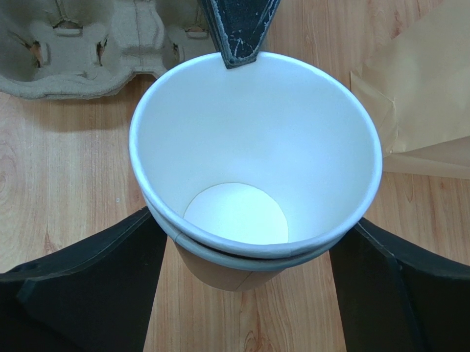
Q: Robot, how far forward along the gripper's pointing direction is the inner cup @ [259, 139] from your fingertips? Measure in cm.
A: 3
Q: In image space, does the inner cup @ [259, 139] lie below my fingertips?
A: no
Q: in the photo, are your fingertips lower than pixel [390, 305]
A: no
